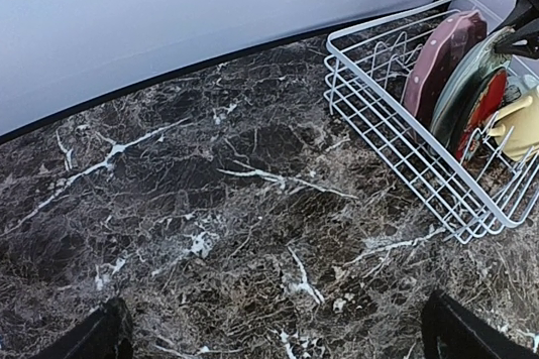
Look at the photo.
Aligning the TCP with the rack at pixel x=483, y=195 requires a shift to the right.
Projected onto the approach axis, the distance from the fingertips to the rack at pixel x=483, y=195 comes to 17.9 cm.
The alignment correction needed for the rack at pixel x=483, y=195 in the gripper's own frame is 20.4 cm to the right and 8.3 cm down.
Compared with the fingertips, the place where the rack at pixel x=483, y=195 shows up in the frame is higher.
